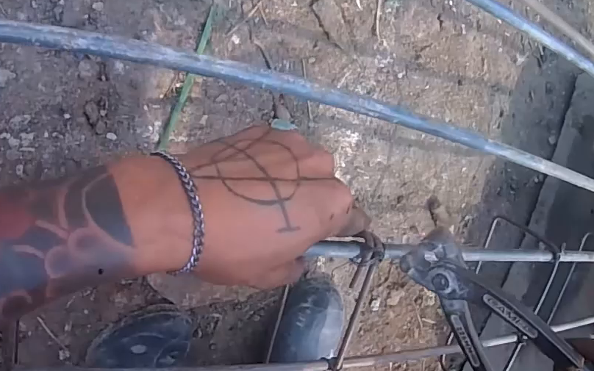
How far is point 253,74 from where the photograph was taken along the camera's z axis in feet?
0.668

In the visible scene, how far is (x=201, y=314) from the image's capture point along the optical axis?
489 millimetres

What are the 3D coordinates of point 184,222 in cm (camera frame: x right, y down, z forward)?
(-4.3, 1.4, 16.9)

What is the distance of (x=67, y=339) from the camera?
1.403 feet

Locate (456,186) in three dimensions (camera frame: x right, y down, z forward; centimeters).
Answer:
(21.6, 0.0, 58.8)

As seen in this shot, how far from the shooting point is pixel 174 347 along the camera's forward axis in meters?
0.445

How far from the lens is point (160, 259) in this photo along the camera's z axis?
16.4 centimetres

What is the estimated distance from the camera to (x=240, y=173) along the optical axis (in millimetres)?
195

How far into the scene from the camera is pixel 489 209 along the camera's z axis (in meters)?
0.671

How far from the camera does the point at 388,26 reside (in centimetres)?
45.7

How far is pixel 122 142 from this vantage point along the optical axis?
39.5cm

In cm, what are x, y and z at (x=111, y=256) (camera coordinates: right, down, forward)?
(-6.6, 2.5, 15.1)

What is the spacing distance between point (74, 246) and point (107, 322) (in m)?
0.338
